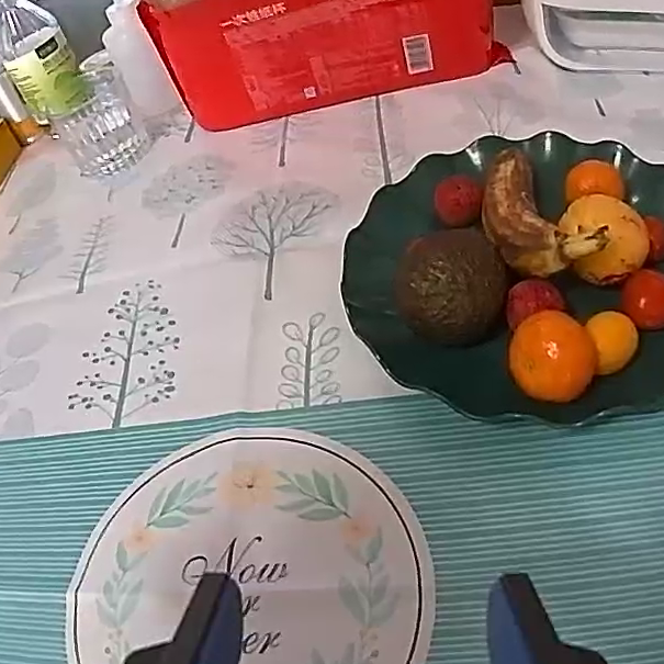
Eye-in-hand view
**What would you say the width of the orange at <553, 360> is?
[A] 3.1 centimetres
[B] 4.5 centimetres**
[B]

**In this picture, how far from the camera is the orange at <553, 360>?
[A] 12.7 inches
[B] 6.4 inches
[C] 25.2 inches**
[A]

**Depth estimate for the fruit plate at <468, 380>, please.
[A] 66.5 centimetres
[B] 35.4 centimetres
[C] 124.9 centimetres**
[B]

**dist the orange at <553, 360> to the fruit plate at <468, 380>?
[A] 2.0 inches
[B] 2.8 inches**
[A]

